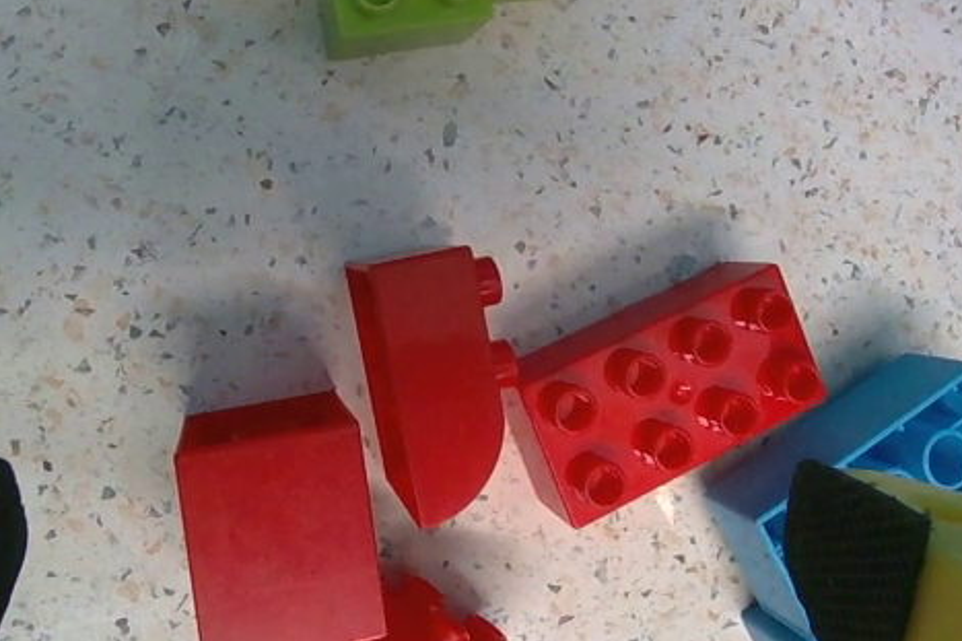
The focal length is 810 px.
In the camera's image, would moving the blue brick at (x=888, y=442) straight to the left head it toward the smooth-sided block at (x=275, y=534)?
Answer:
Yes.
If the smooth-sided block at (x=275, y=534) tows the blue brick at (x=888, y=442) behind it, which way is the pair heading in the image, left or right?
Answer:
Left.
